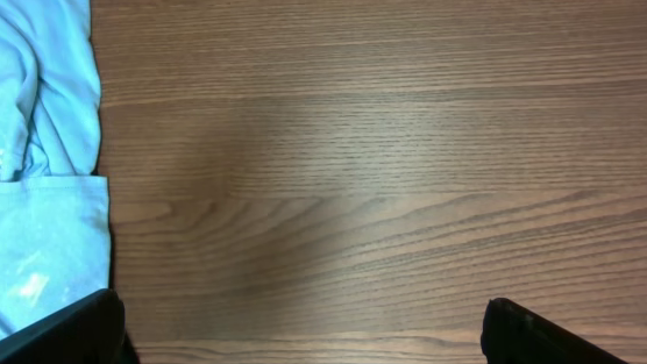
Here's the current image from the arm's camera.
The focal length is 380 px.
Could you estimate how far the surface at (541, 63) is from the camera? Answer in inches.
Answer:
13.3 inches
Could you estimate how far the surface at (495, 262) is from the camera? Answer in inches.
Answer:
13.4 inches
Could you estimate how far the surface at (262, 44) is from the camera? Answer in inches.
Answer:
12.9 inches
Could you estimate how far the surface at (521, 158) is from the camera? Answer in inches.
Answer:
13.4 inches
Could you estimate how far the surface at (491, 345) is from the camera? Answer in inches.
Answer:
3.7 inches
